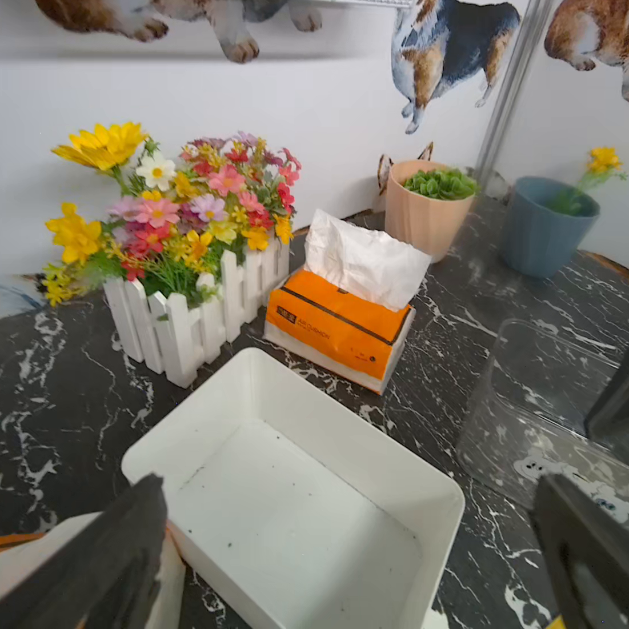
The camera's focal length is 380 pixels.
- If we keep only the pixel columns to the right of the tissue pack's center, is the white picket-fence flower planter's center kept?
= no
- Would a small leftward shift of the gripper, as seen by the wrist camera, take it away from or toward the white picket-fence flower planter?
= toward
